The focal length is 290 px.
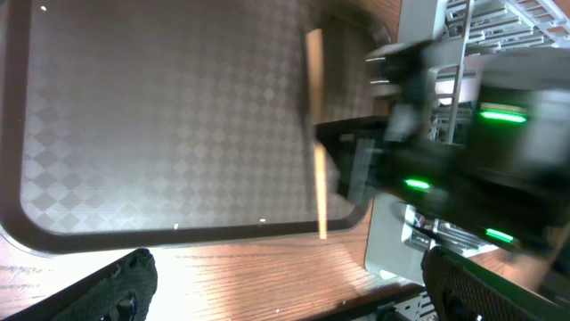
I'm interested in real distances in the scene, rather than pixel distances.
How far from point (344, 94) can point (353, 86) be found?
0.019m

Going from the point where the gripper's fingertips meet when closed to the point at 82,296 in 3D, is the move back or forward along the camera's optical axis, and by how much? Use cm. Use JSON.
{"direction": "back", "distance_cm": 2.9}

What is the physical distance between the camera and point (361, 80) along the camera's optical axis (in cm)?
40.5

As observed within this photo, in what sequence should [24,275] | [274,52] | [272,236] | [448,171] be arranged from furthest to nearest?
[272,236], [274,52], [24,275], [448,171]

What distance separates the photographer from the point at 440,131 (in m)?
0.389

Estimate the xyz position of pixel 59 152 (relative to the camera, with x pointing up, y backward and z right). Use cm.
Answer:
(0.7, -23.6, -18.8)

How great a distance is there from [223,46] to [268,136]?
0.108 meters

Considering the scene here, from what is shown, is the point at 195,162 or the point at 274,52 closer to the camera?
the point at 195,162

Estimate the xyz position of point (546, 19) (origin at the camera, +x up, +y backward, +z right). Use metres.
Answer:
(0.259, -0.524, 0.473)

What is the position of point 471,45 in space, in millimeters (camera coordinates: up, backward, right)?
(209, -516, 332)

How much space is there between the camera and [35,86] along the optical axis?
22.2cm

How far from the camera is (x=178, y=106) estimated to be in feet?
0.922

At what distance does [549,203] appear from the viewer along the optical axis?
15.8 centimetres

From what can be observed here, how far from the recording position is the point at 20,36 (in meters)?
0.212

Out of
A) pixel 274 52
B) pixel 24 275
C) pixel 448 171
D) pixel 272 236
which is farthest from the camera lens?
pixel 272 236

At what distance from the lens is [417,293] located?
524 millimetres

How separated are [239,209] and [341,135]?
5.59 inches

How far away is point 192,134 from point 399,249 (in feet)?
1.054

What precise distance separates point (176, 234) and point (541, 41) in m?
0.751

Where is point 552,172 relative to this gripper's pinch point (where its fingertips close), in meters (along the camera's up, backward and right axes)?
(0.028, -0.057, 0.142)

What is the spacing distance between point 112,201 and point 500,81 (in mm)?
303

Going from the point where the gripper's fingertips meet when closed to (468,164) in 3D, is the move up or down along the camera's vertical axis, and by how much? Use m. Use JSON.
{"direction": "up", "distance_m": 0.032}

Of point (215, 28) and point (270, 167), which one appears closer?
point (215, 28)

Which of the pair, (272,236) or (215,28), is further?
(272,236)

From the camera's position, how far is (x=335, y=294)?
440mm

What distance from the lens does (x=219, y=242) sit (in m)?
0.320

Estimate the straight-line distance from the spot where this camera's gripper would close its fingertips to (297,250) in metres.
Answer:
0.306
